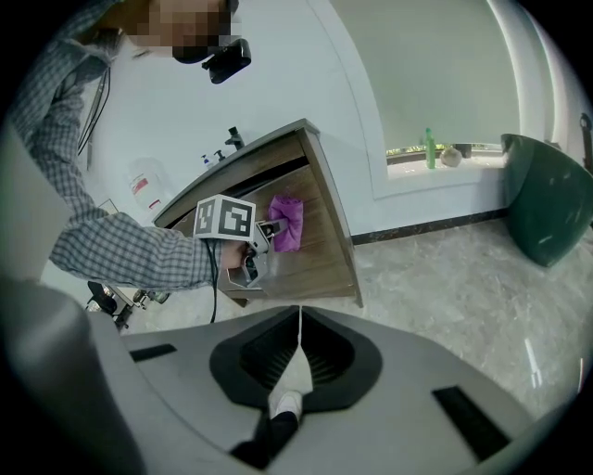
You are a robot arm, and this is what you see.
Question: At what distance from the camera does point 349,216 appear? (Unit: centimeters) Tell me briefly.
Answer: About 87.4 cm from the camera.

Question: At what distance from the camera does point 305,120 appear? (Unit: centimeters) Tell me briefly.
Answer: About 21.9 cm from the camera.

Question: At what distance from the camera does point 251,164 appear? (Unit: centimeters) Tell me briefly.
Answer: About 30.5 cm from the camera.

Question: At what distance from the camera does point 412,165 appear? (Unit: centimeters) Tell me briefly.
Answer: About 72.9 cm from the camera.

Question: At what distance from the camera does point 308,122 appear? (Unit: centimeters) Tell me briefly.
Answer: About 23.4 cm from the camera.

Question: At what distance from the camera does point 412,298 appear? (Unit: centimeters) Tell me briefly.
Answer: About 55.6 cm from the camera.

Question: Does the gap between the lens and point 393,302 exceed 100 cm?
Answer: No.

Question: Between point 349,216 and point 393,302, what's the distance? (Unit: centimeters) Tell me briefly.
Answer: Roughly 56.6 cm.

